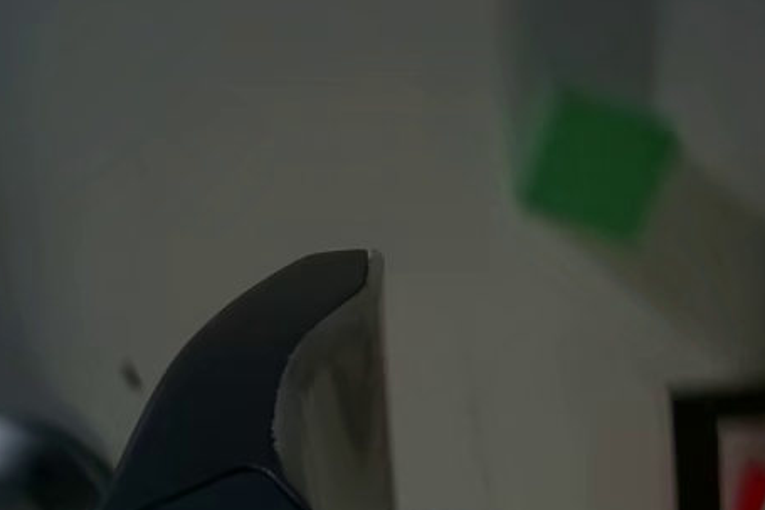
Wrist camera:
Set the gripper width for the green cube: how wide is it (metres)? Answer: 0.048 m
